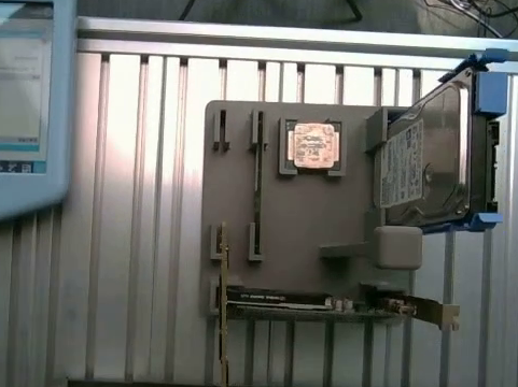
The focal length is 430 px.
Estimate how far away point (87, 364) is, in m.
0.42
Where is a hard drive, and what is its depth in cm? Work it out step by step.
Location: (436, 158)
Edge pixels: (434, 90), (441, 224)
Apparent span = √((441 - 434)² + (224 - 90)²) = 134 px
Actual span ≈ 10.2 cm
Distance from the camera = focal length · actual span / apparent span = 430 · 10.2 / 134 = 32.7 cm
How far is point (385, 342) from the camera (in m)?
0.43
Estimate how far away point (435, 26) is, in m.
1.29
